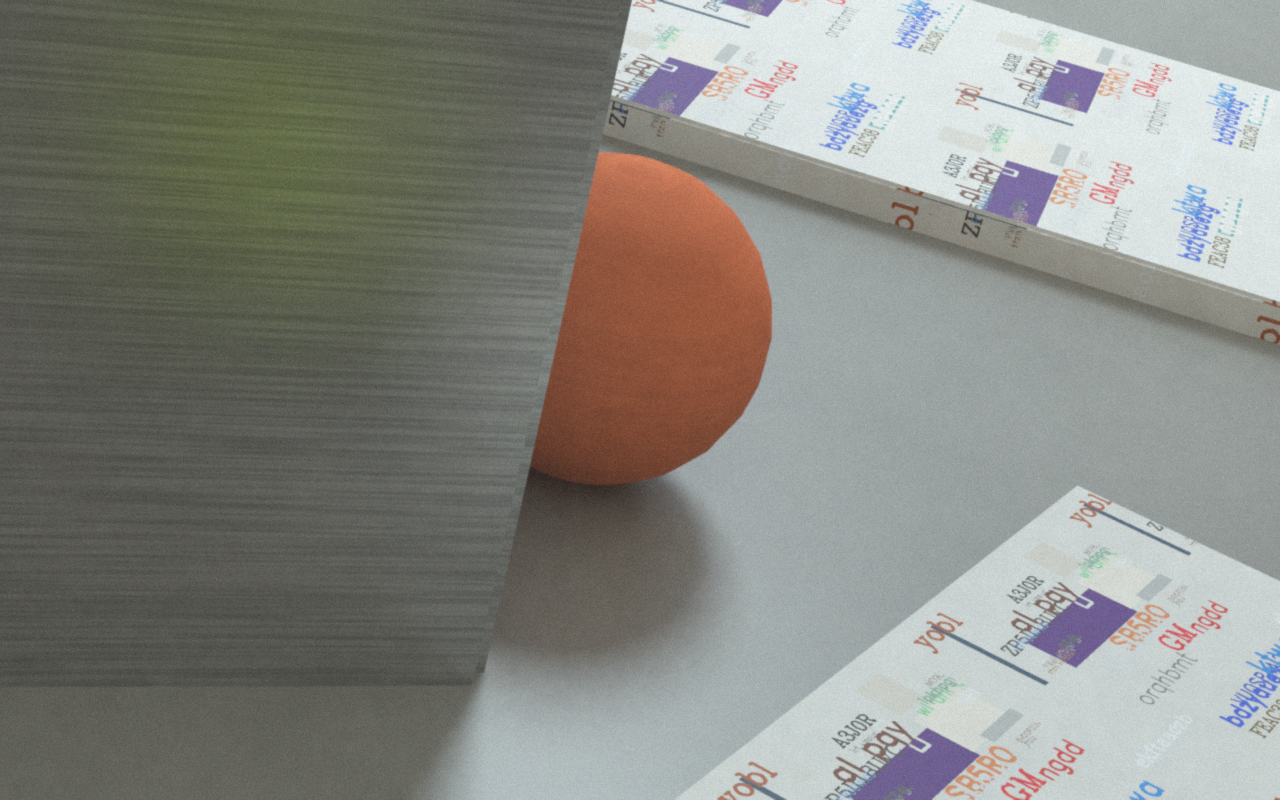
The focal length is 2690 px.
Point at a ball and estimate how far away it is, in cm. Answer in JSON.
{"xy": [652, 328], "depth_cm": 43.3}
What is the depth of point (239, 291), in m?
0.360
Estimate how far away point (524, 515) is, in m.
0.453
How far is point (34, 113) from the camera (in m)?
0.339
